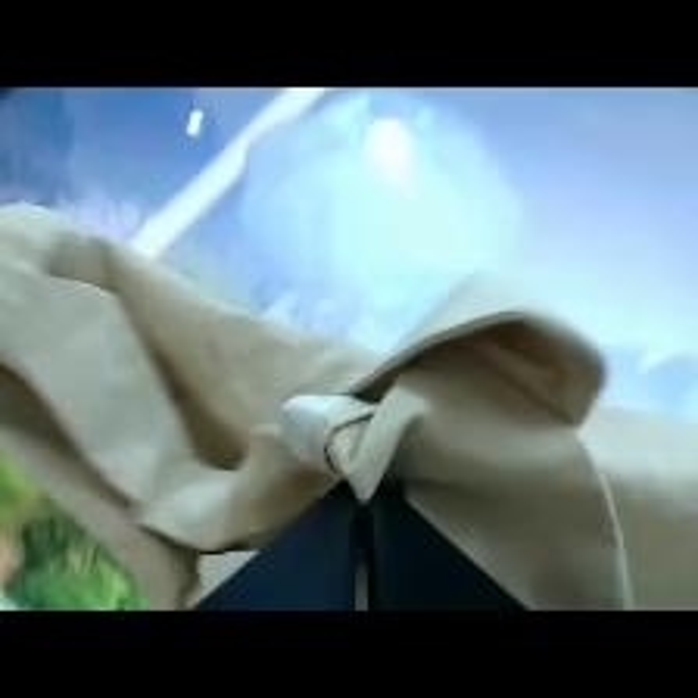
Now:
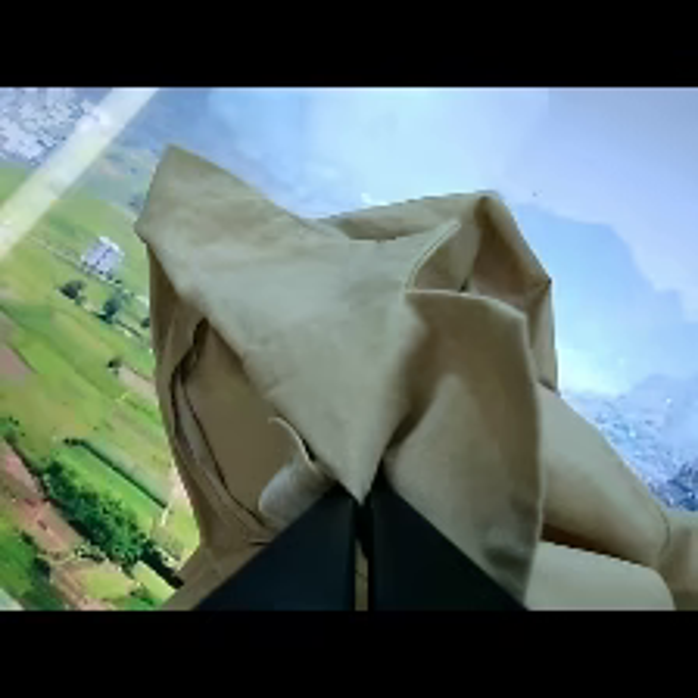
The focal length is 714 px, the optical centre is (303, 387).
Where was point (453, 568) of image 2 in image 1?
on the gripper
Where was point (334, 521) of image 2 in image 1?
on the gripper
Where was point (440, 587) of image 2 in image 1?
on the gripper
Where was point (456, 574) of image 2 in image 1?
on the gripper
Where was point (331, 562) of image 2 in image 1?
on the gripper
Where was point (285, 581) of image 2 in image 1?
on the gripper
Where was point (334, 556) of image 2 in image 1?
on the gripper
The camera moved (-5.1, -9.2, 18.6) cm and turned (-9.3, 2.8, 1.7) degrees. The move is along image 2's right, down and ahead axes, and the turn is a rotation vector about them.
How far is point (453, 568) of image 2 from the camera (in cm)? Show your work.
Match in image 1: it moves with the camera, so can't triangulate
Depth by eye ≈ 11.6 cm
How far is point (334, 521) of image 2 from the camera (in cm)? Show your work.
Match in image 1: it moves with the camera, so can't triangulate
Depth by eye ≈ 13.6 cm
